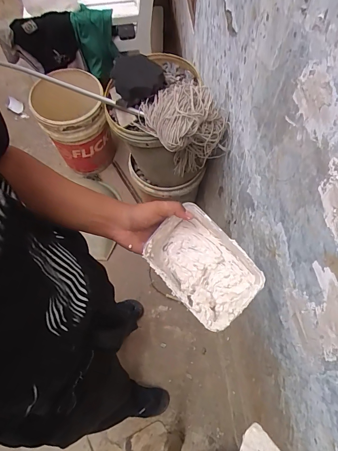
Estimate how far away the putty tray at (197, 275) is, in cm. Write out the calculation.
Edge pixels: (160, 224), (244, 309)
Physical span ≈ 18.3 cm
Span in pixels = √((244 − 160)² + (309 − 224)²) = 120 px
Focal length ≈ 310 px
Distance = focal length × physical span ÷ span in pixels = 310 × 18.3 ÷ 120 = 47.3 cm
